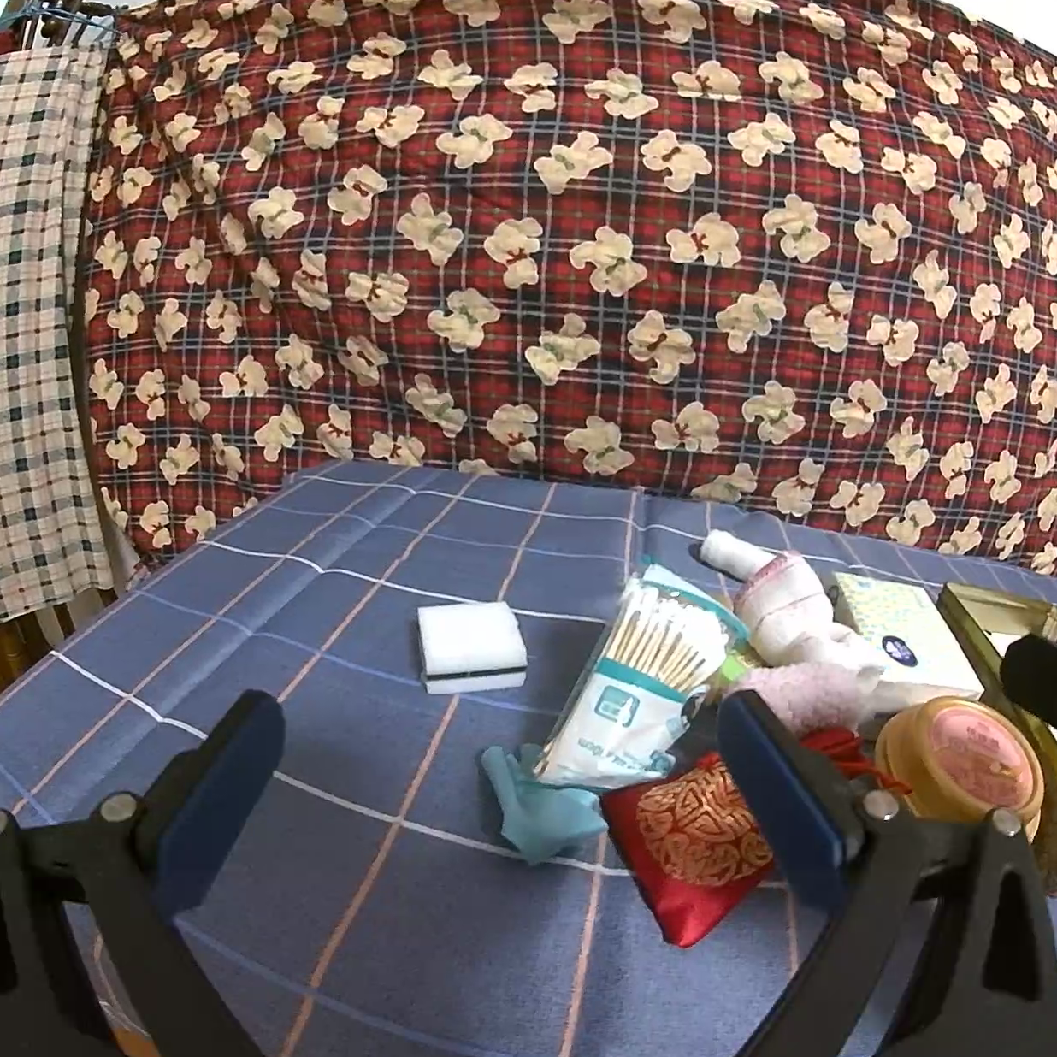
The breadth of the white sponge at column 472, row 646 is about 56 millimetres.
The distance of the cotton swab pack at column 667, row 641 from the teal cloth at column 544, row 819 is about 96 millimetres.
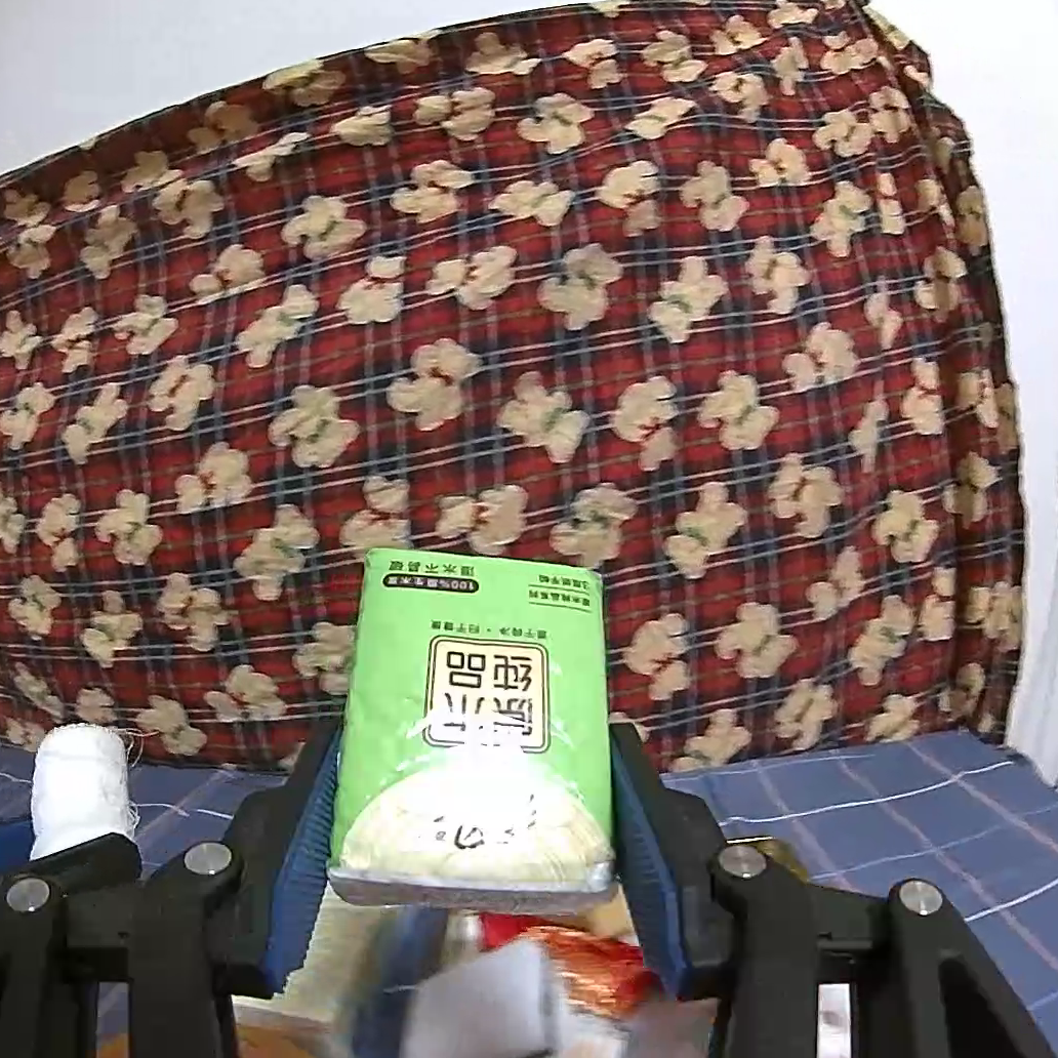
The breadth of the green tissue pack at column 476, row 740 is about 46 millimetres.
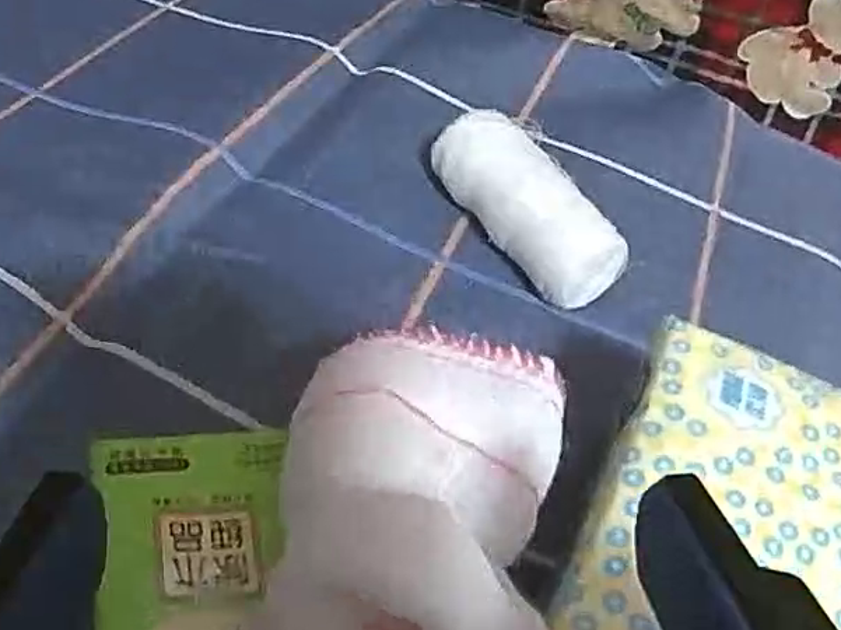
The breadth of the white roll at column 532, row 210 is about 33 millimetres.
